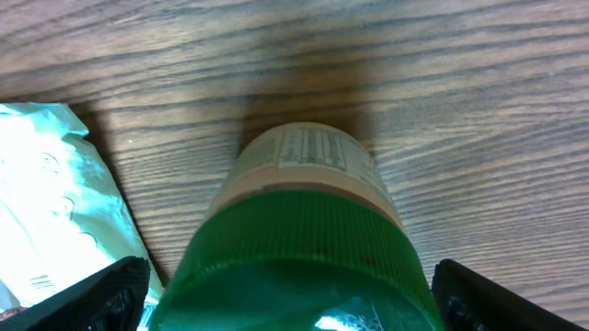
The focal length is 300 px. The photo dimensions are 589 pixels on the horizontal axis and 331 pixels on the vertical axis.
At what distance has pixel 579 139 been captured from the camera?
0.402ft

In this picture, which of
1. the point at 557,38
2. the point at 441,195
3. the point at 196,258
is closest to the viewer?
the point at 196,258

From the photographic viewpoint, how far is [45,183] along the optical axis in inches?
4.59

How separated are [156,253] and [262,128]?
96 millimetres

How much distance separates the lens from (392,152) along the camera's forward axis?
0.429 ft

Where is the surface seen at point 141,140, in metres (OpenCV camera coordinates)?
(-0.069, -0.011, 0.137)

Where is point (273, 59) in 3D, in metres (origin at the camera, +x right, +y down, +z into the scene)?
(-0.007, -0.042, 0.119)

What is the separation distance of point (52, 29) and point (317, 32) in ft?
0.349

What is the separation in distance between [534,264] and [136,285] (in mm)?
180

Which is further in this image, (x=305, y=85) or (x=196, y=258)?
(x=305, y=85)

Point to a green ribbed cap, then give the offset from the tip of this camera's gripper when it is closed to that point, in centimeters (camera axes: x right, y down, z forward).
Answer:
[304, 248], offset (0.2, -1.9, -3.9)

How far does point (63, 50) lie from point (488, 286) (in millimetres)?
169

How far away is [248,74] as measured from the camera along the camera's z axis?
0.399 feet

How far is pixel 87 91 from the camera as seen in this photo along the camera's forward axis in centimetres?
12.9

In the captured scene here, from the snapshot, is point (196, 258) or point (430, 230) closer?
point (196, 258)

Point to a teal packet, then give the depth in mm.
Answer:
(46, 202), 120 mm

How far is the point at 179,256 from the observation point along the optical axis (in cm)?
16.4

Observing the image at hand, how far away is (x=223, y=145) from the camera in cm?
13.5

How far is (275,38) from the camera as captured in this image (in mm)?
115
